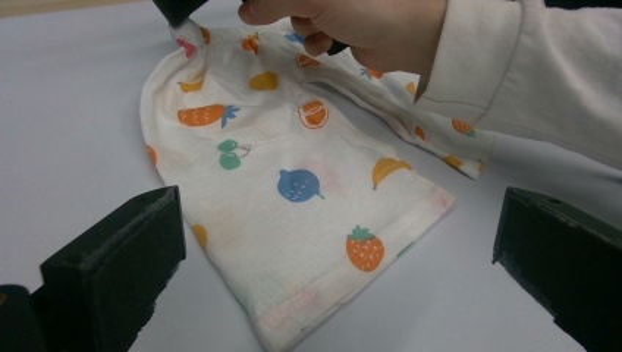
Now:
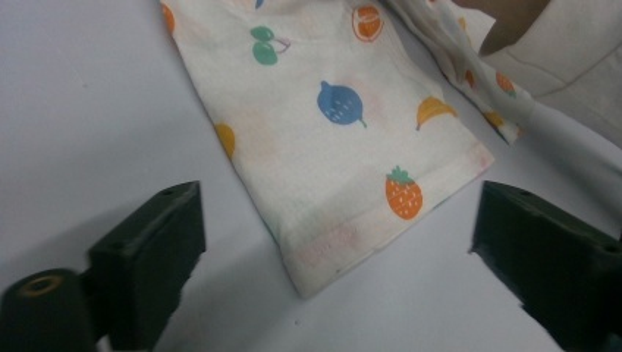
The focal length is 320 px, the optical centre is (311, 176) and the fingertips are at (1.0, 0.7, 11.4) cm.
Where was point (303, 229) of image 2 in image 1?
[268, 298]
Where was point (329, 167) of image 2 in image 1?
[291, 240]
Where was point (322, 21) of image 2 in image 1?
[275, 123]
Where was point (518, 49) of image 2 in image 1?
[430, 93]
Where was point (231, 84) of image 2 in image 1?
[203, 191]
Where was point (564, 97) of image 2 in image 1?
[489, 120]
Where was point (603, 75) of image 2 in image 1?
[507, 95]
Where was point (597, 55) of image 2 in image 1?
[494, 80]
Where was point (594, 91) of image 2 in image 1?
[509, 109]
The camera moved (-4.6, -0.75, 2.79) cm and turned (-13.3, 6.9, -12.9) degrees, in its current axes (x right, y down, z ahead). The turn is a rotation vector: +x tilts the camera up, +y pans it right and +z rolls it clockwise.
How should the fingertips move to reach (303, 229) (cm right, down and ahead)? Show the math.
In image 1: (268, 298)
Lens distortion: small
Corrected for the turn = (268, 298) rotated by (13.3, -6.9, 12.9) degrees = (214, 205)
Shift in x = 214 − 303 = -89 px
Pixels from centre = 214 − 311 = -97 px
Depth = (focal length × move right − pixels from centre × move ahead) ÷ shift = (320 × (-4.6) − (-97) × 2.79) ÷ (-89) = (-1472 − (-270.63)) ÷ (-89) = -1201.37 ÷ (-89) = 13.5 cm
Right of the camera = (x − centre x) × depth ÷ focal length = (303 − 311) × 13.5 ÷ 320 = -0.3 cm
Down from the camera = (y − centre y) × depth ÷ focal length = (229 − 176) × 13.5 ÷ 320 = 2.2 cm
From the fingertips = (right, down, depth) − fingertips = (-0.3, 2.2, 13.5) − (1.0, 0.7, 11.4) = (-1.3, 1.5, 2.1) cm
Is that point where the fingertips would close? no
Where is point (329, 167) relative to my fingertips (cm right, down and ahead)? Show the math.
In image 1: (291, 240)
Lens distortion: small
Corrected for the turn = (291, 240) rotated by (13.3, -6.9, 12.9) degrees = (247, 155)
Shift in x = 247 − 329 = -82 px
Pixels from centre = 247 − 311 = -64 px
Depth = (focal length × move right − pixels from centre × move ahead) ÷ shift = (320 × (-4.6) − (-64) × 2.79) ÷ (-82) = (-1472 − (-178.56)) ÷ (-82) = -1293.44 ÷ (-82) = 15.8 cm
Right of the camera = (x − centre x) × depth ÷ focal length = (329 − 311) × 15.8 ÷ 320 = 0.9 cm
Down from the camera = (y − centre y) × depth ÷ focal length = (167 − 176) × 15.8 ÷ 320 = -0.4 cm
From the fingertips = (right, down, depth) − fingertips = (0.9, -0.4, 15.8) − (1.0, 0.7, 11.4) = (-0.1, -1.1, 4.4) cm
Is that point where the fingertips would close? no
